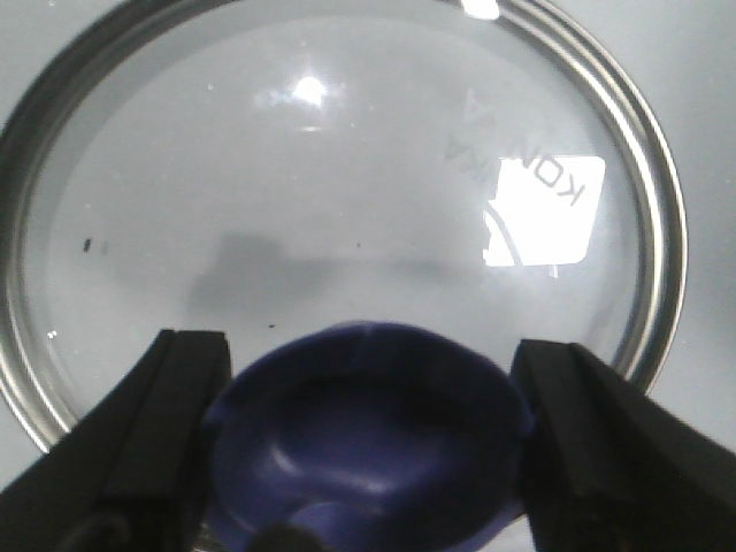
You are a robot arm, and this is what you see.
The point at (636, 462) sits 8.1 centimetres from the camera.
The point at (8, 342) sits 14.2 centimetres from the camera.
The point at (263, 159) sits 13.0 centimetres from the camera.
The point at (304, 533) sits 6.3 centimetres from the camera.
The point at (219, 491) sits 9.3 centimetres from the camera.
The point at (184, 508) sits 7.9 centimetres from the camera.
